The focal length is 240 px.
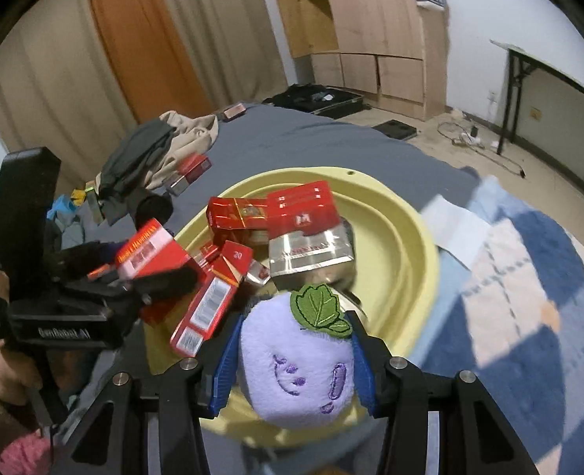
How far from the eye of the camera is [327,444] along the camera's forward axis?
0.135m

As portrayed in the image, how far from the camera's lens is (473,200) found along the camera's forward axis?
25.0 cm

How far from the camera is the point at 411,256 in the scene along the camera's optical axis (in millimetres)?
196

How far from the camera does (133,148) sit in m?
0.479

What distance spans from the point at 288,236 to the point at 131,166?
1.535 ft

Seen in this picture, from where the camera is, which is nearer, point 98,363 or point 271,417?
point 271,417

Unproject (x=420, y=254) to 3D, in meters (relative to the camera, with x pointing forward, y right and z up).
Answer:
(0.185, 0.107, -0.012)

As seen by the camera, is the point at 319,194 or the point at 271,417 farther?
the point at 319,194

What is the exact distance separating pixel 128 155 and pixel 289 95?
168.3cm

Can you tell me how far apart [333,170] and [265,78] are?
1.985 m

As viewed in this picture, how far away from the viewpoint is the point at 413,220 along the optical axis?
20.5cm

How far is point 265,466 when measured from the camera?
0.129 m

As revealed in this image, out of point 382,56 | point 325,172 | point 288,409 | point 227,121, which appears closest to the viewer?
point 288,409

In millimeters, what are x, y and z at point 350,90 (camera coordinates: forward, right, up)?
(1760, 487, 1229)

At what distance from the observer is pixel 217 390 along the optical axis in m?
0.067

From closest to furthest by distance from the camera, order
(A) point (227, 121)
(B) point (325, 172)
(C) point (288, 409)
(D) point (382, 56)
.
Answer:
(C) point (288, 409) → (B) point (325, 172) → (A) point (227, 121) → (D) point (382, 56)

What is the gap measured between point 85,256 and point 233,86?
78.23 inches

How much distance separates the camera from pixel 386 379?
0.069 m

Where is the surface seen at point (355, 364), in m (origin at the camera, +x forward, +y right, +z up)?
(0.090, 0.027, -0.052)

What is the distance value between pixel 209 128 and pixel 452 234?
592mm

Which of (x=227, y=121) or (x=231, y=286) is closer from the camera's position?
(x=231, y=286)

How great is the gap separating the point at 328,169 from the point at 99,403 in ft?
1.019

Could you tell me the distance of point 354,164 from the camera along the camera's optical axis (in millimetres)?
354
